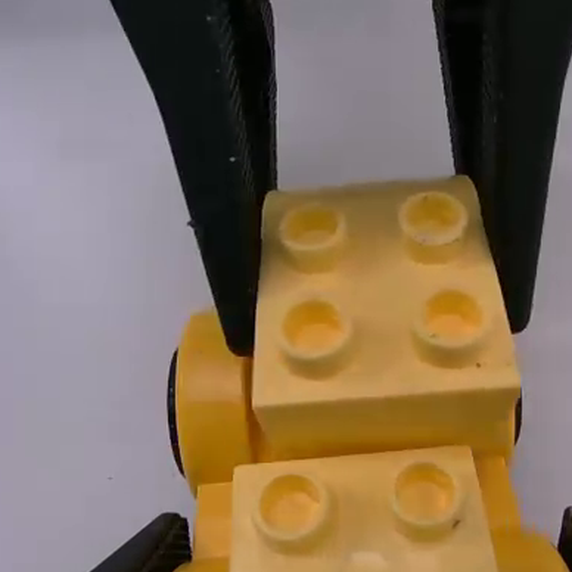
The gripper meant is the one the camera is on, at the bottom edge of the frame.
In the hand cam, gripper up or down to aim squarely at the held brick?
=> Up.
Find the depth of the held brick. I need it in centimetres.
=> Approx. 7.9 centimeters.
